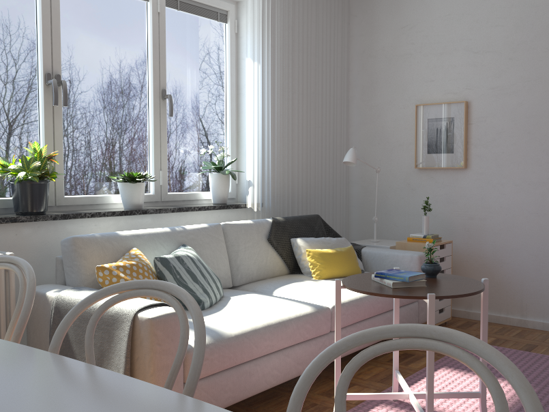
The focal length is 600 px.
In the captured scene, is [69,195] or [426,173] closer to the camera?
[69,195]

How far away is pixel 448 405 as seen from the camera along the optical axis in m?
2.94

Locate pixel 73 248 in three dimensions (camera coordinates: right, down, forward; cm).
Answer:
(-99, 21, 302)

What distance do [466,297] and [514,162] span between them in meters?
1.14

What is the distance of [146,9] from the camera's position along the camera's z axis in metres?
4.00

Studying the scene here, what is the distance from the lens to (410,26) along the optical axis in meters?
4.98

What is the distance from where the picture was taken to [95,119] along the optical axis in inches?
147

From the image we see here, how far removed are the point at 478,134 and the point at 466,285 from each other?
7.90ft

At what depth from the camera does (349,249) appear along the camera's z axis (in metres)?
4.06

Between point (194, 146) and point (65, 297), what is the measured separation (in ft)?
6.11

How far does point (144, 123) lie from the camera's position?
158 inches

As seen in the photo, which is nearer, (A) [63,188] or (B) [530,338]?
(A) [63,188]

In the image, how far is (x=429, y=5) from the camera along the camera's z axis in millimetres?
4868

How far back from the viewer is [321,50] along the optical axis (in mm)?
4911

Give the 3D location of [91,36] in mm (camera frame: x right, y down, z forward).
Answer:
(-1101, -1019, 3697)

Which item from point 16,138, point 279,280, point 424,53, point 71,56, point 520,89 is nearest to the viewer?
point 16,138

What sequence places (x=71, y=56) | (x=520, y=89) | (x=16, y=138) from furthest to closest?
(x=520, y=89) → (x=71, y=56) → (x=16, y=138)

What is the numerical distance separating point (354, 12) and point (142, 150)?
8.06 ft

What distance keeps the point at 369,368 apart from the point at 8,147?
93.8 inches

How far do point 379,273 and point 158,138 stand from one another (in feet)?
6.73

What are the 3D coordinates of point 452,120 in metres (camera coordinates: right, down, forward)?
(1.41, -0.68, 4.74)

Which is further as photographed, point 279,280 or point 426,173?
point 426,173

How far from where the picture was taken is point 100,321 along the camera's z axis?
2547 millimetres
